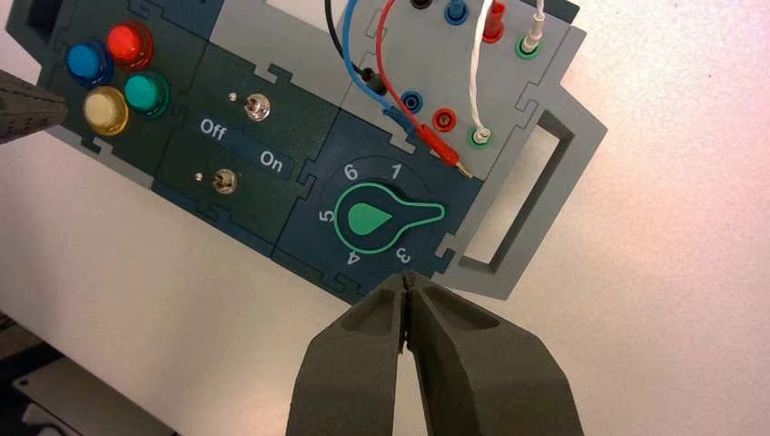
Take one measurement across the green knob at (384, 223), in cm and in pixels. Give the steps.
Real size ≈ 3.6 cm
Endpoints: (375, 253), (395, 194)
Size in pixels = √((395 − 375)² + (253 − 194)²) = 62 px
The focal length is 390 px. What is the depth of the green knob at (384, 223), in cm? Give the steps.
Depth = focal length × real size / size in pixels = 390 × 3.6 / 62 = 22.6 cm
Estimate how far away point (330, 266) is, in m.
0.246
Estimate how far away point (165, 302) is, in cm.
36.5
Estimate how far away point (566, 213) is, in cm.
30.0
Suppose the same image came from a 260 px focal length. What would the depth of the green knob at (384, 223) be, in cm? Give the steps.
Depth = focal length × real size / size in pixels = 260 × 3.6 / 62 = 15.1 cm
